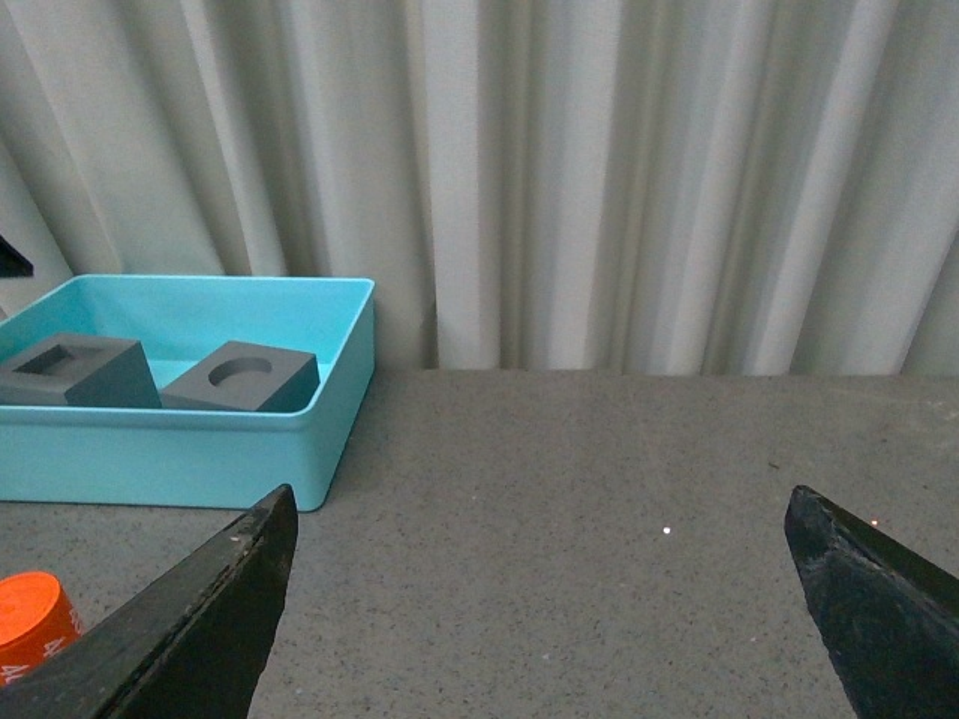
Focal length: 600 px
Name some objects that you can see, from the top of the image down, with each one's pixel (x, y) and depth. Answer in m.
1. light blue bin: [24, 340]; 0.550 m
2. dark gray block: [63, 369]; 0.523 m
3. dark gray block: [237, 376]; 0.504 m
4. orange cylinder: [38, 619]; 0.291 m

